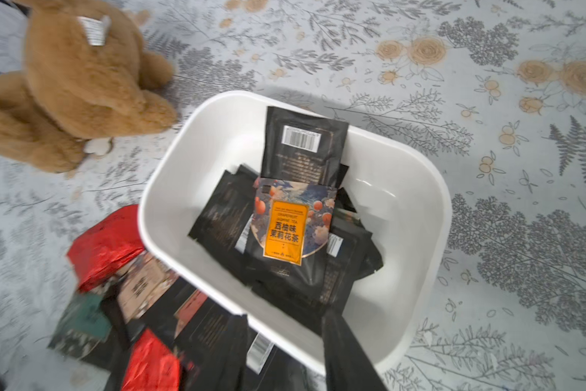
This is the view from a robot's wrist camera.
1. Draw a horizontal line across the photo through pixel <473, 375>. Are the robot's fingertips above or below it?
Above.
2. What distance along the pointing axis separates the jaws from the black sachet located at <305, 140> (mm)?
Roughly 159 mm.
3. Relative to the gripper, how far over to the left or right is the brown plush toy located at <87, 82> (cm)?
20.7 cm to the left.
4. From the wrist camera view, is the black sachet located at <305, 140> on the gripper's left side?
Nope.
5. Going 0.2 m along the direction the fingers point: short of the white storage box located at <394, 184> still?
Nope.
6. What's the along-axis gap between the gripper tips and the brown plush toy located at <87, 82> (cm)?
Roughly 21.4 cm.
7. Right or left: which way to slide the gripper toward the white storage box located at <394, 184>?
Right.
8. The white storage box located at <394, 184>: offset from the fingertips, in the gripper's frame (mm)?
99 mm to the right, 20 mm down, 150 mm forward.
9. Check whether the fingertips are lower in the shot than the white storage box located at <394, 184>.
Yep.
